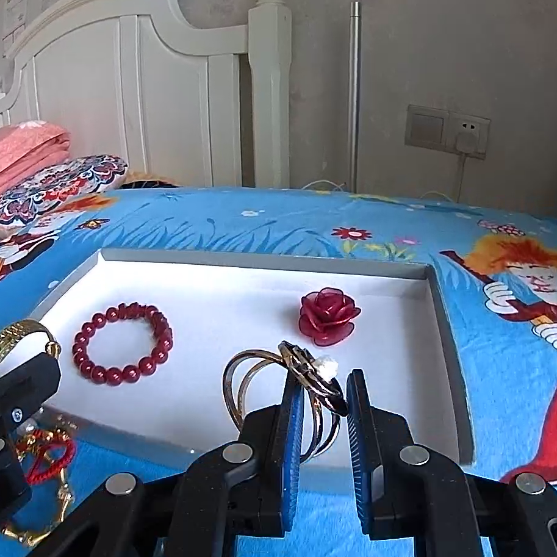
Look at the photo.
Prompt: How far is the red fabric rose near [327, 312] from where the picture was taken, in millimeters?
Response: approximately 248 mm

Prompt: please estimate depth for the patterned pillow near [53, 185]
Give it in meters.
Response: approximately 0.640 m

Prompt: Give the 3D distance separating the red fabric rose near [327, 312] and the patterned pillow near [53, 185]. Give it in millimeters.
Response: approximately 745 mm

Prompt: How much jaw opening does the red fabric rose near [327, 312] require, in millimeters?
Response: approximately 40 mm

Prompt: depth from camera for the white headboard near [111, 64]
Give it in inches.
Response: approximately 32.9 in

